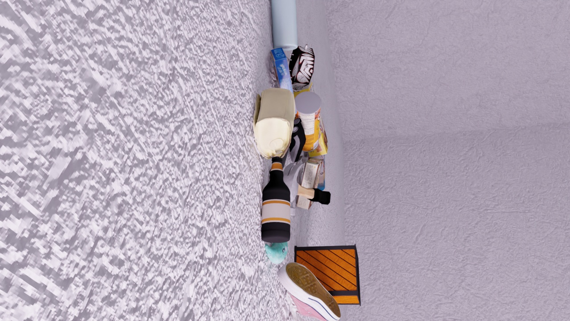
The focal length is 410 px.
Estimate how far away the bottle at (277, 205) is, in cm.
85.7
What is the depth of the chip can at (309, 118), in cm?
120.0
